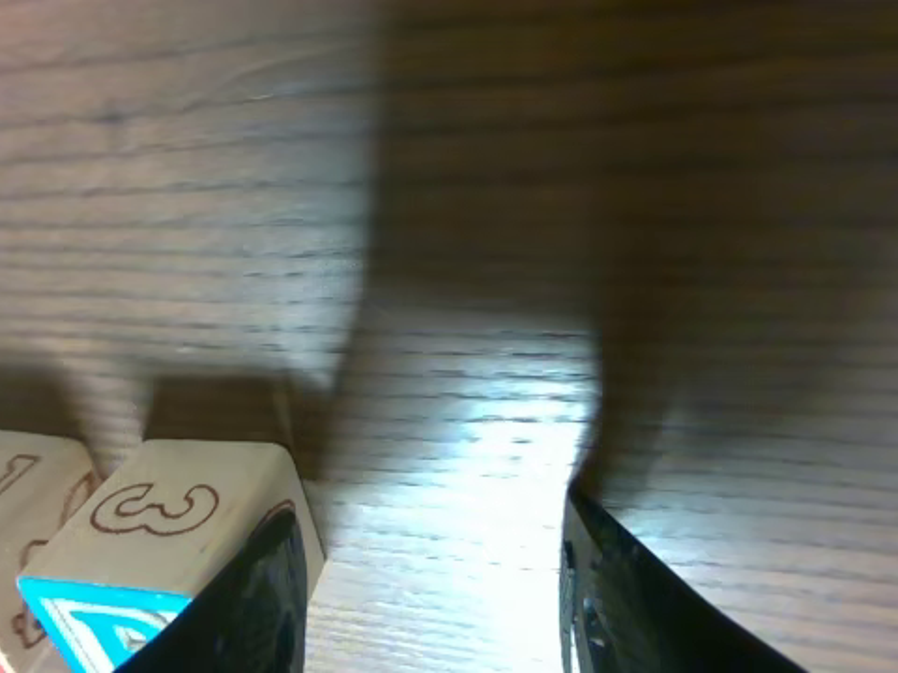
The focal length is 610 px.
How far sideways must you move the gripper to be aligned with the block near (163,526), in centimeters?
Taken left-right from the claw, the block near (163,526) is located 3.7 cm left.

